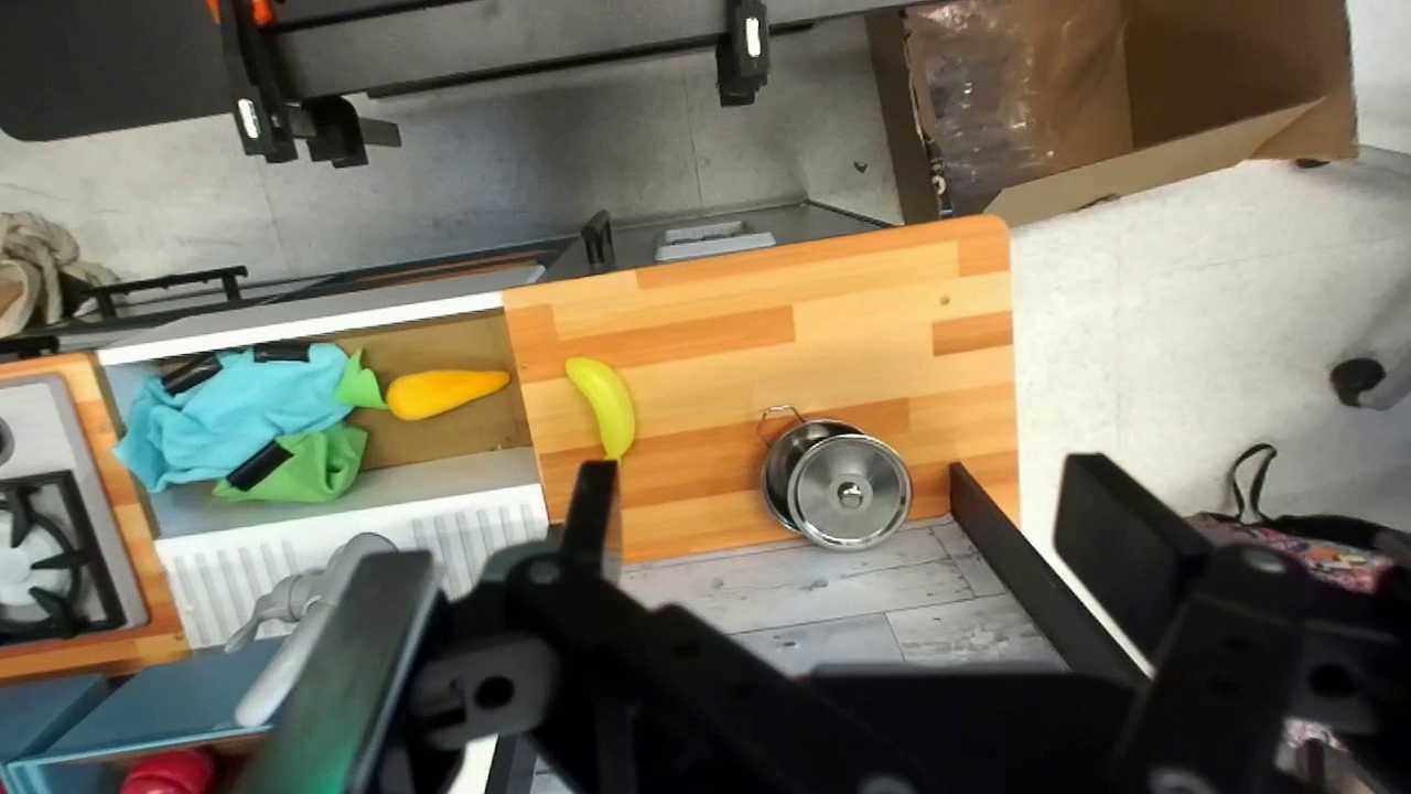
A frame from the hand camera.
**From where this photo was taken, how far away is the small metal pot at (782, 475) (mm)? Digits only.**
646

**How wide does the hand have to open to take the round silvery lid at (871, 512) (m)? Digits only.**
0.093

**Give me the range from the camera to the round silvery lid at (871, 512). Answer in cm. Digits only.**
62.5

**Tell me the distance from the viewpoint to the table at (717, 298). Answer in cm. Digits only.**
63.1

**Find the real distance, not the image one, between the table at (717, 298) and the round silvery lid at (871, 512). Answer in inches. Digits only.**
8.1

